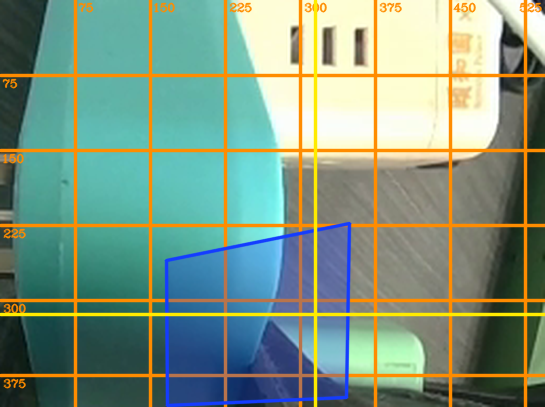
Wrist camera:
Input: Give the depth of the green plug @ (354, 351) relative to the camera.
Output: Approx. 6.8 in
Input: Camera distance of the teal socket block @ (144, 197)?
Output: Approx. 3.6 in
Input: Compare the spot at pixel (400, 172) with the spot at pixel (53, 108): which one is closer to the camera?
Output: The spot at pixel (53, 108)
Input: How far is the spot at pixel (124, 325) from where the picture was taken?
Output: Approx. 3.8 in
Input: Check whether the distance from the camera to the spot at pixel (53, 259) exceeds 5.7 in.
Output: No
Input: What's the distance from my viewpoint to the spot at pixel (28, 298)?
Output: Approx. 3.6 in
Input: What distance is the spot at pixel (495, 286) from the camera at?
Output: Approx. 20.3 in
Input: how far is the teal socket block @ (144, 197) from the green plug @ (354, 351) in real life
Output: Approx. 3.6 in
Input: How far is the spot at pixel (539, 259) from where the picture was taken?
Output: Approx. 19.7 in
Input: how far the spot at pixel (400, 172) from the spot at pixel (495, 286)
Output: Approx. 6.6 in
